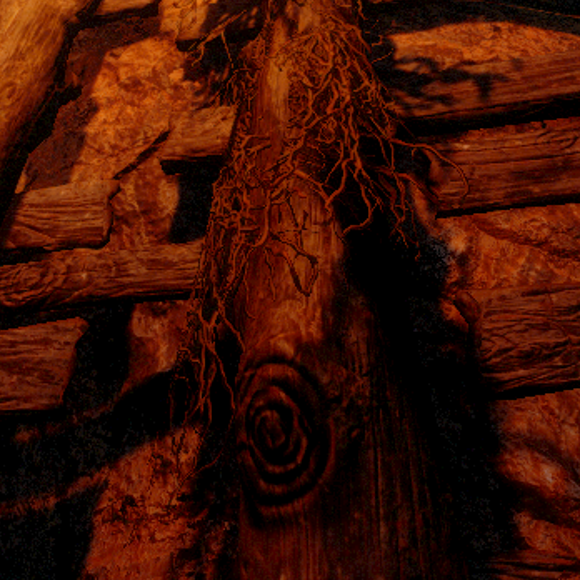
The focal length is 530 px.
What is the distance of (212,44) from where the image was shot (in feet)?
6.79

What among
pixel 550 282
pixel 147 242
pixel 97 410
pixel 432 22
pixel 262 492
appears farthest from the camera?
pixel 432 22

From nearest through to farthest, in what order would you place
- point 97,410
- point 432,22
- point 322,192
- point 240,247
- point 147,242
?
point 240,247
point 322,192
point 97,410
point 147,242
point 432,22

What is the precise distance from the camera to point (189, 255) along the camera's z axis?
1.47 meters

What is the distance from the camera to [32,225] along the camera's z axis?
5.32ft

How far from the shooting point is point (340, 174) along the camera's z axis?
117 cm

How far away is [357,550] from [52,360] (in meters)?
0.92

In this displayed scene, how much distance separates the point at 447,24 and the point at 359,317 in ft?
5.26

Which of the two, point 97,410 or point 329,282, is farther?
point 97,410

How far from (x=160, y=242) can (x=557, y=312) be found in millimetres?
1244

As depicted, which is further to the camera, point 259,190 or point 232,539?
point 232,539

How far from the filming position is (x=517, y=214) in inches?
56.4

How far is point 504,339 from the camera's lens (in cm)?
125

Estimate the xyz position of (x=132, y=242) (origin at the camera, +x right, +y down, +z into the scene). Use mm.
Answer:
(-571, -182, 1906)

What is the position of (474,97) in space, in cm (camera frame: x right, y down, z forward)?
(57, -60, 159)

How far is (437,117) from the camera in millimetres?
1593

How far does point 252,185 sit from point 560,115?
1.00 meters

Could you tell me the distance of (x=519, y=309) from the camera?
127 cm

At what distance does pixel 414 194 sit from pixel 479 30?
0.86 metres

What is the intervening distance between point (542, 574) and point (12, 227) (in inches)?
62.3

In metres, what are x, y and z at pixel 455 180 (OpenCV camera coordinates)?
(0.46, -0.31, 1.47)

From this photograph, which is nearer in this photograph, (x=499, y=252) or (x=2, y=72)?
(x=499, y=252)

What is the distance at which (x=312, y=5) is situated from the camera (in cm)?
140
